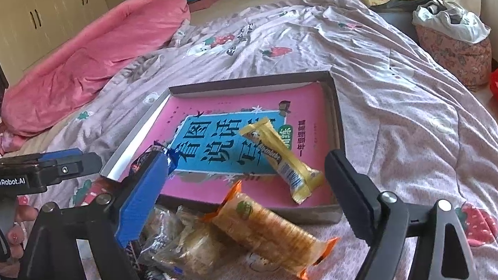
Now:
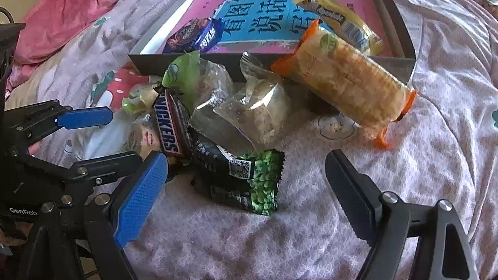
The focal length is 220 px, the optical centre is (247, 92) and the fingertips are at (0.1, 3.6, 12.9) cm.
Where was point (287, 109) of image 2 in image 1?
[218, 250]
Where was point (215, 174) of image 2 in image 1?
out of view
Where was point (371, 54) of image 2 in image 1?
[301, 198]
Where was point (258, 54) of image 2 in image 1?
[195, 202]
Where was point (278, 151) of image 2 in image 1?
out of view
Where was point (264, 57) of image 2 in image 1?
[200, 205]
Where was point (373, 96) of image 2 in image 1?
[287, 250]
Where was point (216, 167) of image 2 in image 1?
out of view
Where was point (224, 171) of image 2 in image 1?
out of view
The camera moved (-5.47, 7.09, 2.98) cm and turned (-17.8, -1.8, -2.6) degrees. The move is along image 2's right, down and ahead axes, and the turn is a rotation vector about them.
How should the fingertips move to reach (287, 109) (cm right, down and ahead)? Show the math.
In image 1: (218, 250)
Lens distortion: too large to triangulate
Depth ≈ 16.1 cm
Right of the camera = (x - centre x) * depth / focal length = (287 - 247) * 16.1 / 220 = 2.9 cm
Down from the camera = (y - centre y) * depth / focal length = (109 - 92) * 16.1 / 220 = 1.2 cm
From the fingertips = (right, down, depth) - fingertips = (2.9, 1.2, 16.1) - (0.1, 3.6, 12.9) = (2.8, -2.4, 3.2) cm
Between the fingers? no
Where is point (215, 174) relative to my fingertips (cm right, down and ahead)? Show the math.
In image 1: out of view, so can't triangulate
Depth ≈ 13.0 cm
Right of the camera ≈ -2.0 cm
Down from the camera ≈ 5.2 cm
From the fingertips = (right, down, depth) - fingertips = (-2.0, 5.2, 13.0) - (0.1, 3.6, 12.9) = (-2.1, 1.6, 0.1) cm
Between the fingers? maybe
